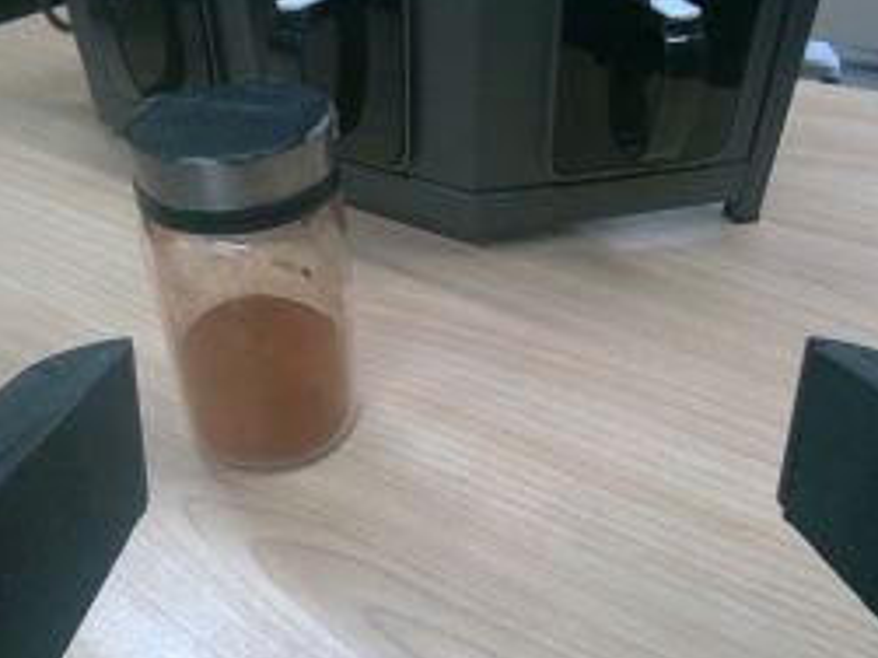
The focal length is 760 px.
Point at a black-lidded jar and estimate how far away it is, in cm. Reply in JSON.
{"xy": [253, 278], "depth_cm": 23.5}
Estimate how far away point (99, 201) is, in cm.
45.9
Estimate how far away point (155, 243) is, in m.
0.24
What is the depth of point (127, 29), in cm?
41.9
